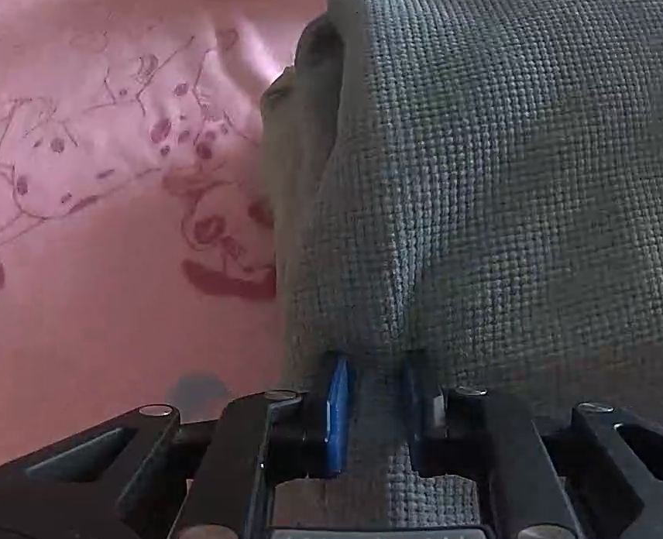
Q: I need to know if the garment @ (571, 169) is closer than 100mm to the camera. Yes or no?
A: no
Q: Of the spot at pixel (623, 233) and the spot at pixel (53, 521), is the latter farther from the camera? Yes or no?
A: no
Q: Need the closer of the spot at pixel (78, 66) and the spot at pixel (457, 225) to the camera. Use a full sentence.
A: Comparing the spot at pixel (78, 66) with the spot at pixel (457, 225), the nearer to the camera is the spot at pixel (457, 225).
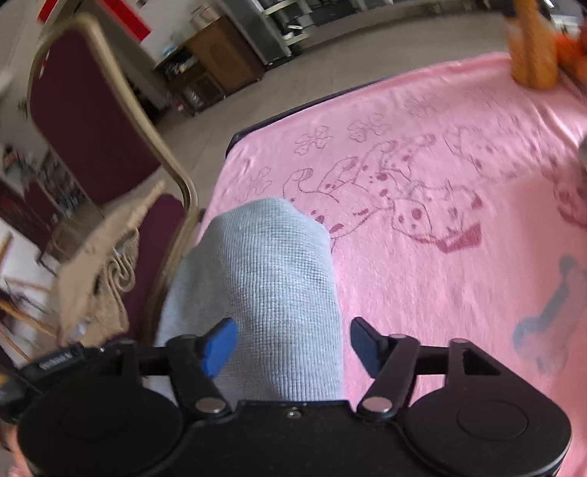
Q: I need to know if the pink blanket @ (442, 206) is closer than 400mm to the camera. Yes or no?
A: yes
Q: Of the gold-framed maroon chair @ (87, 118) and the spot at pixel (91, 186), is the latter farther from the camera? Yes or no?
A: yes
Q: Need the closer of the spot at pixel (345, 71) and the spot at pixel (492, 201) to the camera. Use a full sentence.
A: Comparing the spot at pixel (345, 71) with the spot at pixel (492, 201), the nearer to the camera is the spot at pixel (492, 201).
